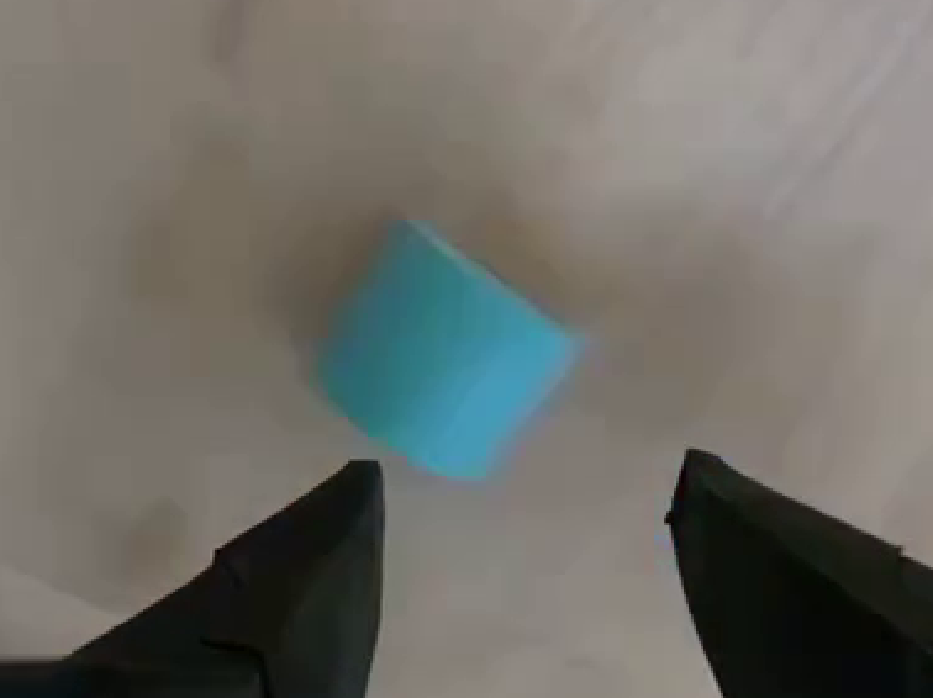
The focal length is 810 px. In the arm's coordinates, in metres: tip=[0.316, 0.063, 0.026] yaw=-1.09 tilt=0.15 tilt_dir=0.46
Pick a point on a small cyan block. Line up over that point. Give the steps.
Small cyan block: pixel (443, 388)
Where the gripper would land: (518, 440)
Offset right in the picture ~ -0.012 m
Offset up in the picture ~ 0.011 m
Picture right, in the arm's axes = (cos(yaw), sin(yaw)) = (cos(-1.09), sin(-1.09)) = (0.462, -0.887)
Picture up, in the arm's axes = (-sin(yaw), cos(yaw)) = (0.887, 0.462)
Move = offset right * picture right + offset up * picture up = -0.012 * (0.462, -0.887) + 0.011 * (0.887, 0.462) = (0.004, 0.016) m
Target = tip + move = (0.316, 0.063) + (0.004, 0.016) = (0.320, 0.079) m
Length of the move = sqrt(0.004**2 + 0.016**2) = 0.016 m
Lined up to begin with (within 0.02 m)? 0.016 < 0.02, so yes
